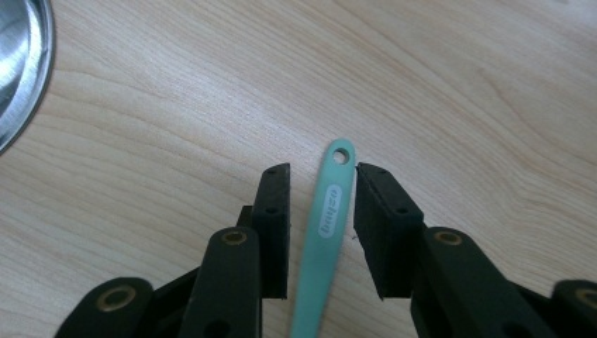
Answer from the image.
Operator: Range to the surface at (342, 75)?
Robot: Roughly 0.154 m from the viewpoint.
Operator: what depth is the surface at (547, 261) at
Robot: Somewhere near 0.153 m.
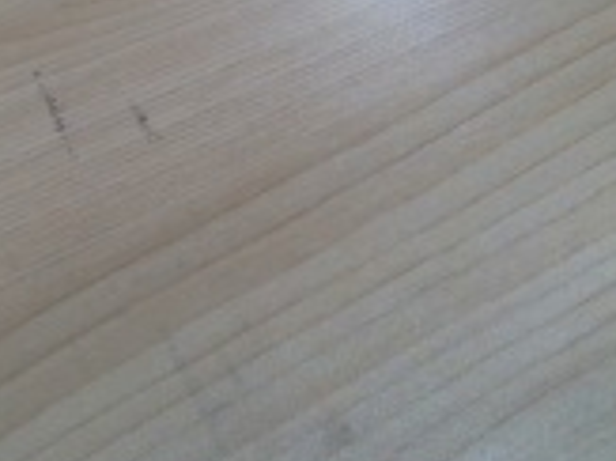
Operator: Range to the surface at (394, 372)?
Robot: Roughly 0.173 m from the viewpoint.
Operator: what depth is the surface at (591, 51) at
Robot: Somewhere near 0.223 m.
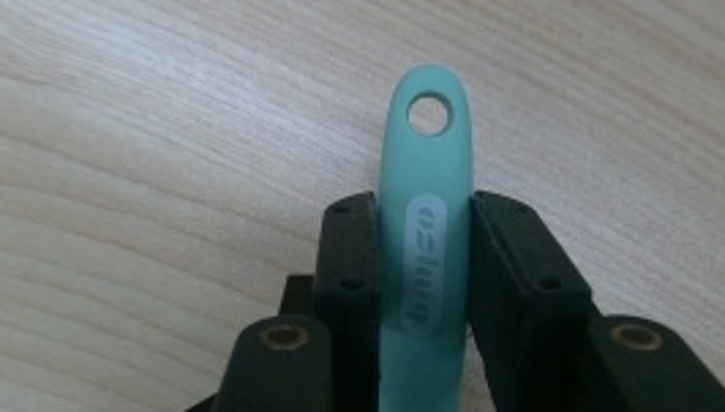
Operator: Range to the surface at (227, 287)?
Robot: Roughly 0.133 m from the viewpoint.
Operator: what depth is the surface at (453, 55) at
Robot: Somewhere near 0.137 m.
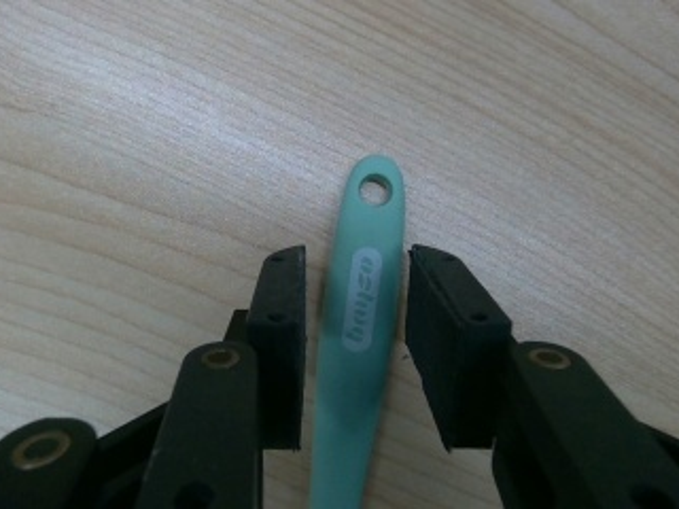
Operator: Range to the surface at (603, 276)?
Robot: Roughly 0.120 m from the viewpoint.
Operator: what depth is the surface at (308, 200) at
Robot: Somewhere near 0.117 m.
